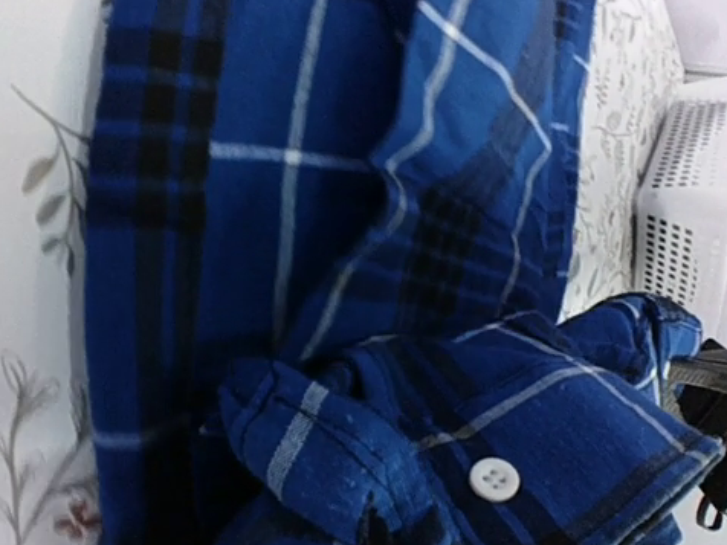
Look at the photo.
What's the depth of the buttoned cuff located at (x=475, y=449) in this frame in millimeters? Digits only. 111
Distance from the buttoned cuff located at (x=475, y=449) to the spot at pixel (x=637, y=345) in millimeters? Digits only. 105
How far does the spot at pixel (x=648, y=463) lie from the point of view of this shot in millimeters? Digits only. 109
For my depth test, please say which of the spot at pixel (x=109, y=19) and the spot at pixel (x=637, y=345) is the farther object. spot at pixel (x=637, y=345)
How far from the camera would you say the spot at pixel (x=720, y=165) is in millimeters? Digits only. 401
Measure the spot at pixel (x=425, y=55) to the spot at pixel (x=214, y=364), straight line. Give it in millimeters. Digits only. 92
